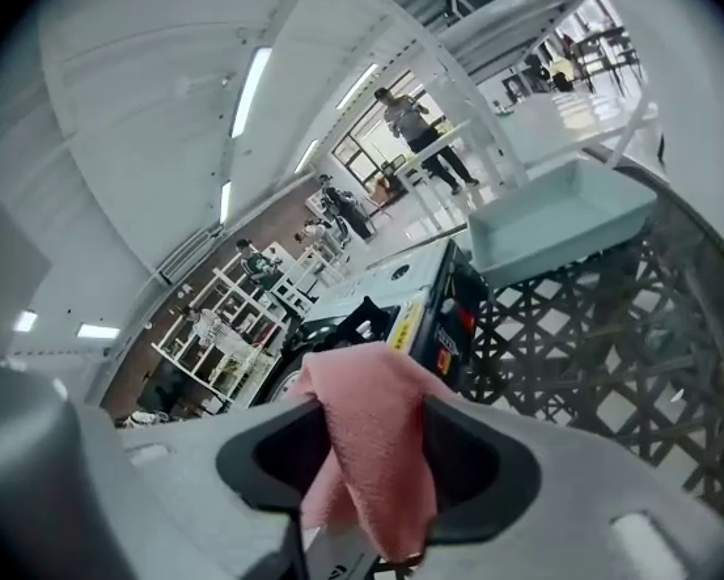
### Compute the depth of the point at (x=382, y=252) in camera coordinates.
The depth of the point at (x=382, y=252) is 2915 millimetres.

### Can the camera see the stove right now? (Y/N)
Y

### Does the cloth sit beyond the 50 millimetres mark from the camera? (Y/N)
Y

